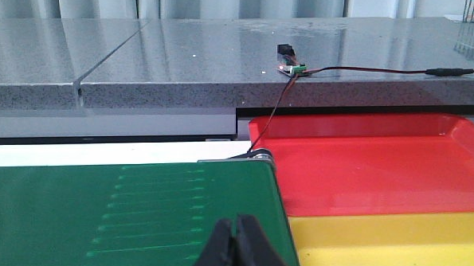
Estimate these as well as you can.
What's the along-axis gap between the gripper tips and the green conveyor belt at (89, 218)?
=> 17.1 centimeters
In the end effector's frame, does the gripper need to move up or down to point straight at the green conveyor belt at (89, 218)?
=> down
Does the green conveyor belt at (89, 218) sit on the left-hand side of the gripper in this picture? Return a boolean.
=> true
